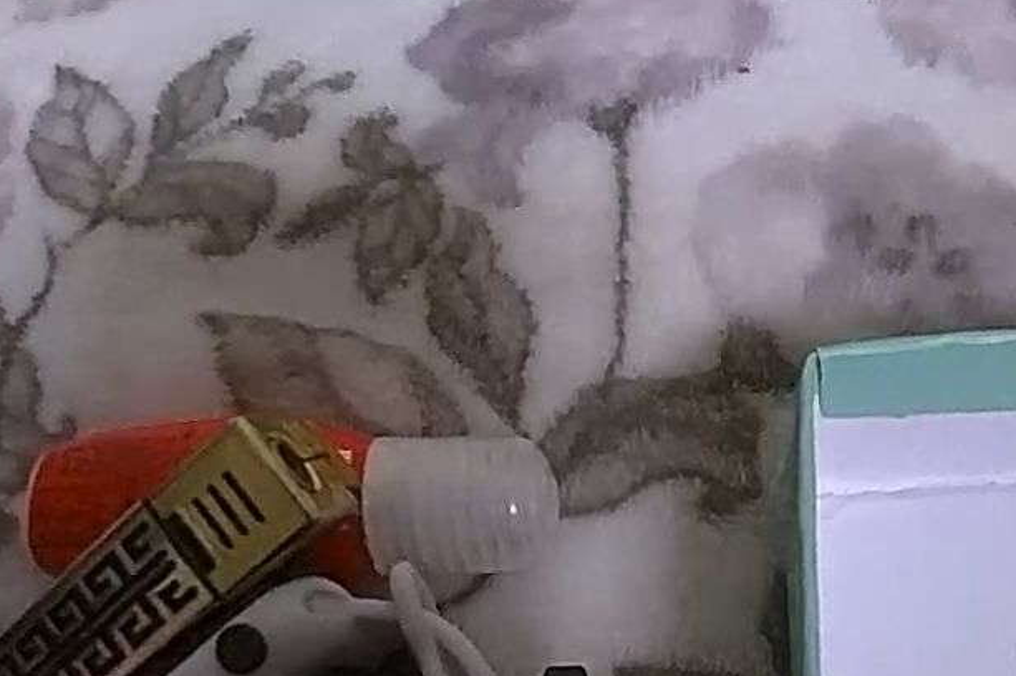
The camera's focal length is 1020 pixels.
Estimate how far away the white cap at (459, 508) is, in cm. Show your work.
True size ≈ 1.8 cm
Edges: (459, 573), (461, 438)
Size in the image = √((461 - 459)² + (573 - 438)²) = 135 px
Depth = focal length × true size / size in the image = 1020 × 1.8 / 135 = 13.6 cm
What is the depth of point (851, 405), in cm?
11.9
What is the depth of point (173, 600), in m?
0.111
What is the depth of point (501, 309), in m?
0.161
